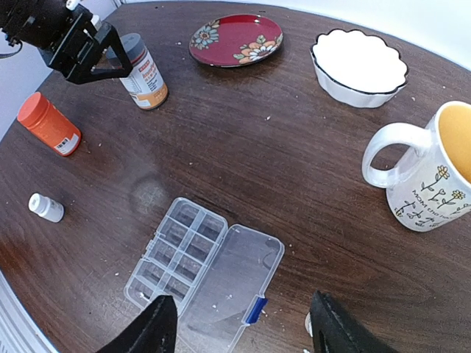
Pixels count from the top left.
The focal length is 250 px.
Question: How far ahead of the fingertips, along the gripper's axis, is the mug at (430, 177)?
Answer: Approx. 81 mm.

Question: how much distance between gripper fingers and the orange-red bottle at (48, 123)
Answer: Approx. 355 mm.

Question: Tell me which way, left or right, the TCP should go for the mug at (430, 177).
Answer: Right.

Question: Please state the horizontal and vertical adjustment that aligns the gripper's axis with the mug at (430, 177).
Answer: Right by 149 mm; up by 22 mm.

